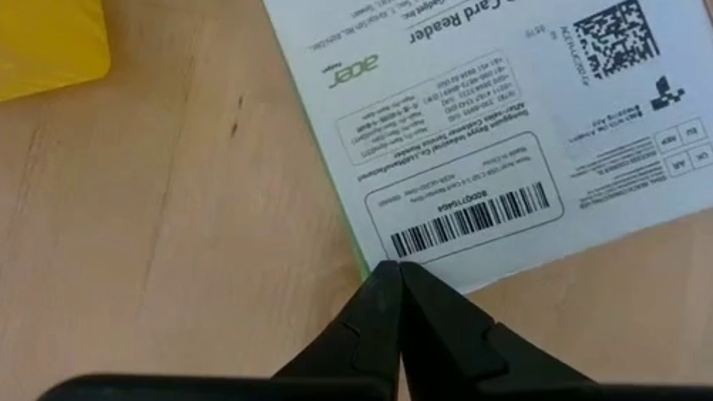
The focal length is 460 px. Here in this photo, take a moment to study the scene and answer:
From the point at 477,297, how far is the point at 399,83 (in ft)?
0.19

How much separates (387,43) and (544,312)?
78 millimetres

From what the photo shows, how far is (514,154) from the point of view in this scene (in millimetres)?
107

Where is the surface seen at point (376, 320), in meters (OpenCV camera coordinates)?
(0.003, 0.019, 0.074)

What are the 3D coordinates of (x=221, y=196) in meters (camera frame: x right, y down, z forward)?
(-0.038, -0.001, 0.127)

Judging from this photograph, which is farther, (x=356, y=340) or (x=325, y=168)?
(x=325, y=168)

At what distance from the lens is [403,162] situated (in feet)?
0.37

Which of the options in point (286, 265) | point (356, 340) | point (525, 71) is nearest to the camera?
point (356, 340)

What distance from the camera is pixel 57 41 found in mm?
101

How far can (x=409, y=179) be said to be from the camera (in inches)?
4.40

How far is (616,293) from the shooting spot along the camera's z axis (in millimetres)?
117

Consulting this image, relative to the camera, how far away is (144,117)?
0.424ft

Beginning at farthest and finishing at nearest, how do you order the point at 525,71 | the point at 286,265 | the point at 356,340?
1. the point at 286,265
2. the point at 525,71
3. the point at 356,340

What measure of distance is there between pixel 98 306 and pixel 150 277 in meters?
0.02

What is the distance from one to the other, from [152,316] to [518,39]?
4.75 inches

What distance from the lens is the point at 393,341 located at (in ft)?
0.22

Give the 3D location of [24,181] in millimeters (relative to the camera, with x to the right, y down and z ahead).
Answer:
(-99, -6, 133)

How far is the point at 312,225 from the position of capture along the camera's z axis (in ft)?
0.41

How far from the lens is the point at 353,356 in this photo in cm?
6.2

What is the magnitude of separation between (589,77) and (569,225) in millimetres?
33

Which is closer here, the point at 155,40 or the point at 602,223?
the point at 602,223
